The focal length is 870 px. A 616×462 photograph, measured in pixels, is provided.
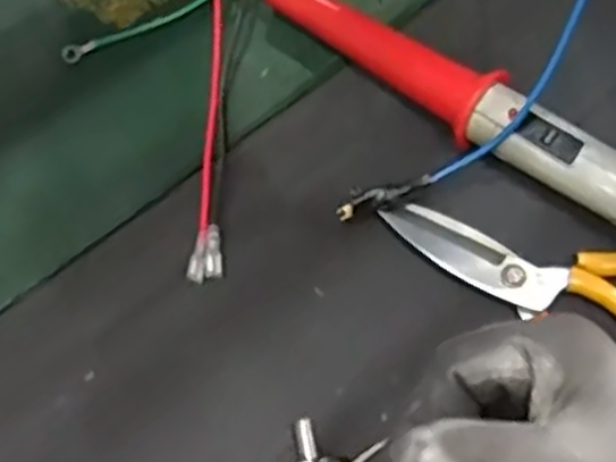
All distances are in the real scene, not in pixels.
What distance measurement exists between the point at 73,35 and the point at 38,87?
0.121ft

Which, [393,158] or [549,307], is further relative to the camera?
[393,158]

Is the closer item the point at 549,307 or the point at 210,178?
the point at 549,307

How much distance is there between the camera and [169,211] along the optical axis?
16.87 inches

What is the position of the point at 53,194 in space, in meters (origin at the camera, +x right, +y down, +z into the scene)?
(-0.121, -0.018, 0.445)

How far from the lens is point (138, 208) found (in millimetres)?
433

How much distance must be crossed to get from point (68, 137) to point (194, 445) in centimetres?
17.3

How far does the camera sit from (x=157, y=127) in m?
0.453

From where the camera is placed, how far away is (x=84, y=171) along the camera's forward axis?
1.472ft

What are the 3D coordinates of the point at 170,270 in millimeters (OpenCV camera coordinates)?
(-61, 18, 414)

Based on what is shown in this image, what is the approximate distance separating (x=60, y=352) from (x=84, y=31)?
0.188 meters

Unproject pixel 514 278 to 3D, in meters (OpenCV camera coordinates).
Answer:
(0.097, 0.022, 0.394)

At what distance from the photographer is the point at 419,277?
1.329 ft

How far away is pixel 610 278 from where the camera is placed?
1.290 ft

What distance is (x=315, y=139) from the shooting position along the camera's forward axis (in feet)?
1.465

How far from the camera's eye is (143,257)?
419 millimetres

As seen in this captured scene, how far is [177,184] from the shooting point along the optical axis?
43.5 centimetres

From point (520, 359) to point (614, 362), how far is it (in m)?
0.030

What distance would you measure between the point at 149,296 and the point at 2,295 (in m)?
0.068

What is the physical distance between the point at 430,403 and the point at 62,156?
255 mm
